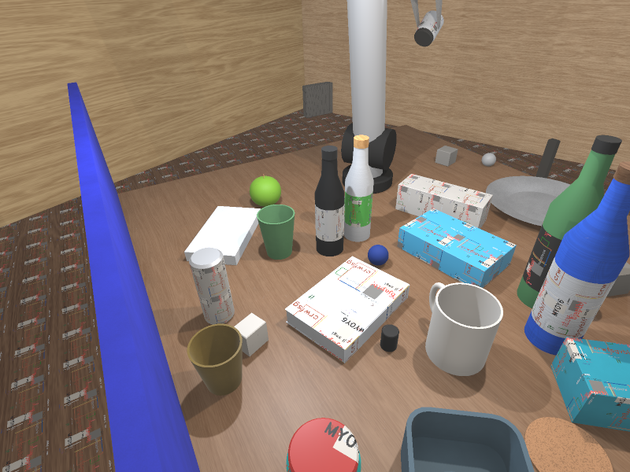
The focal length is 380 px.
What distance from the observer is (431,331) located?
0.569m

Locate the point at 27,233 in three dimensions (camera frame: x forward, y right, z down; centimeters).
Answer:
(212.8, -162.5, -1.6)

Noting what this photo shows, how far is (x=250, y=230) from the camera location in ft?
2.813

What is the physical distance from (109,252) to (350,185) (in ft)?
1.716

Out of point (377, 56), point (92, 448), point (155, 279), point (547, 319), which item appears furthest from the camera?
point (92, 448)

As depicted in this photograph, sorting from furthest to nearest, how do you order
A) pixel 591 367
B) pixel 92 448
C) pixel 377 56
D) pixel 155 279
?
pixel 92 448 → pixel 377 56 → pixel 155 279 → pixel 591 367

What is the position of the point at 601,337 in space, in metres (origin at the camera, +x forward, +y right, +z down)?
(0.613, 0.467, 0.165)

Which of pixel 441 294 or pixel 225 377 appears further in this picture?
pixel 441 294

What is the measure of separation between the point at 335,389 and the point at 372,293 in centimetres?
18.3

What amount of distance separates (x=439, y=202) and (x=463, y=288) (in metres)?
0.342

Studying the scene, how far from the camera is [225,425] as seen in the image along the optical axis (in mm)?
507

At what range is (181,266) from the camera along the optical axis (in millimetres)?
790

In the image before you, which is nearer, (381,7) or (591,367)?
(591,367)

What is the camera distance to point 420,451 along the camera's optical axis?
0.471 m

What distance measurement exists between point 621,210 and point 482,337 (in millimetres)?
231

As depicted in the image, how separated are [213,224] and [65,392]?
94.5 cm

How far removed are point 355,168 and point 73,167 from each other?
231.5 cm

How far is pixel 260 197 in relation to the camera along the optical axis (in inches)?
37.06

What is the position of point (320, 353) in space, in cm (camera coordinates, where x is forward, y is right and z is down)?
(59.9, 0.9, 18.8)

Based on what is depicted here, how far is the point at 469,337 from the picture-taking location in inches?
20.16

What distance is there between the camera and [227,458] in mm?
473

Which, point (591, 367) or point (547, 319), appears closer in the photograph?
point (591, 367)

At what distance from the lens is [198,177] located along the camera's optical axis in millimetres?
1139
